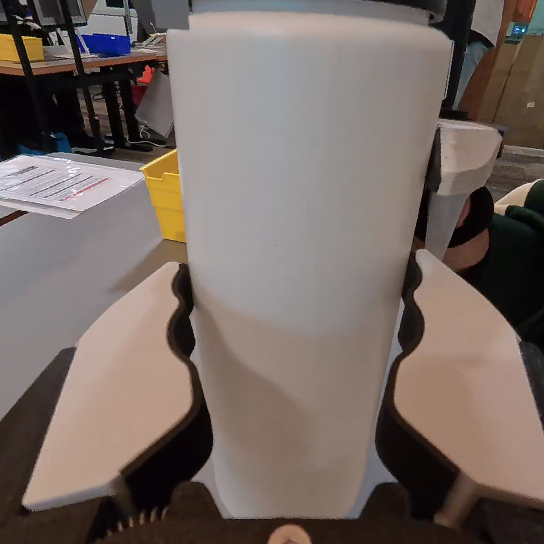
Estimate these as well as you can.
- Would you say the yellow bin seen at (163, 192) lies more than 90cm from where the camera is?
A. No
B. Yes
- A. No
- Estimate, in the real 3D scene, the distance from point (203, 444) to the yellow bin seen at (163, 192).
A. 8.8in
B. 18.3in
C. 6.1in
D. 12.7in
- B. 18.3in
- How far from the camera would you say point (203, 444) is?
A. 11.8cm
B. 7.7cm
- B. 7.7cm
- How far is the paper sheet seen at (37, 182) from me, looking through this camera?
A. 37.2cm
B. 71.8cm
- B. 71.8cm
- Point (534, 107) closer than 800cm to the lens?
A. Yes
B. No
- A. Yes
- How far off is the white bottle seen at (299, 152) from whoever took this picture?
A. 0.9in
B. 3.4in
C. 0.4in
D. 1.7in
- B. 3.4in
